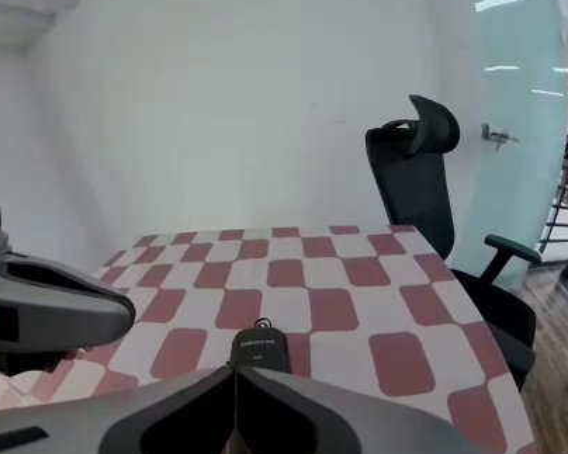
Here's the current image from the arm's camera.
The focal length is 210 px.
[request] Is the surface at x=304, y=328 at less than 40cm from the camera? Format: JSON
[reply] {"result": true}
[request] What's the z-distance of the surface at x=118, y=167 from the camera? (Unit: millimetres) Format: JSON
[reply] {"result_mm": 966}
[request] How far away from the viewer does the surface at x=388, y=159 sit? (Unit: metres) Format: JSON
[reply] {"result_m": 0.570}
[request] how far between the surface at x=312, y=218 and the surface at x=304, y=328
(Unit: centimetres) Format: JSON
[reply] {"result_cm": 87.9}
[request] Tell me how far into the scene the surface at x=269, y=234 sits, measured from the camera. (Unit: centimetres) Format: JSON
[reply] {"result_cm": 51.9}
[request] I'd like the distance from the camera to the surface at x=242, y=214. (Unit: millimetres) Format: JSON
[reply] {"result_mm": 1109}
